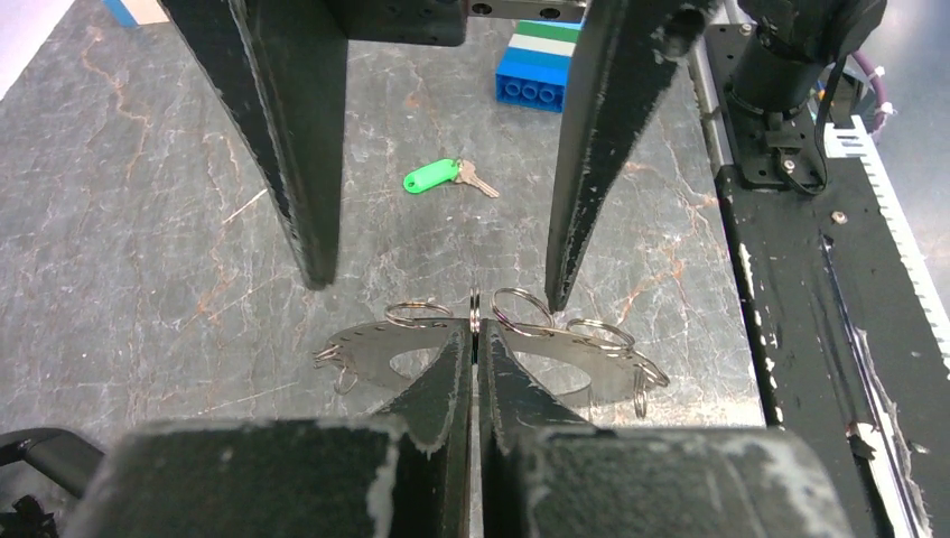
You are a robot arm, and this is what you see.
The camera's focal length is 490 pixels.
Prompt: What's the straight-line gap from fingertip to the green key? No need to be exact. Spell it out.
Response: Twenty-eight centimetres

